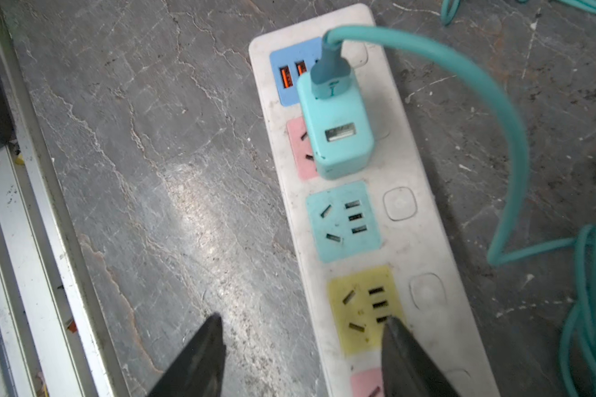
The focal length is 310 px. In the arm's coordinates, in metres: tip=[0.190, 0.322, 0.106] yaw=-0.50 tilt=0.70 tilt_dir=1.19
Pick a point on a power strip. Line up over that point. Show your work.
Power strip: pixel (402, 161)
Where the gripper would land: (313, 289)
Error right in the image ≈ 0.049 m
Error up in the image ≈ 0.061 m
Image right, in the arm's axes = (cos(yaw), sin(yaw)) = (cos(-0.50), sin(-0.50)) = (0.878, -0.479)
Image up, in the arm's axes = (-sin(yaw), cos(yaw)) = (0.479, 0.878)
Move = error right × image right + error up × image up = 0.049 × (0.878, -0.479) + 0.061 × (0.479, 0.878) = (0.072, 0.030) m
Target = tip + move = (0.190, 0.322) + (0.072, 0.030) = (0.262, 0.352) m
Length of the move = √(0.072² + 0.030²) = 0.078 m
Lined up to begin with (within 0.02 m)? 0.078 ≥ 0.02, so no
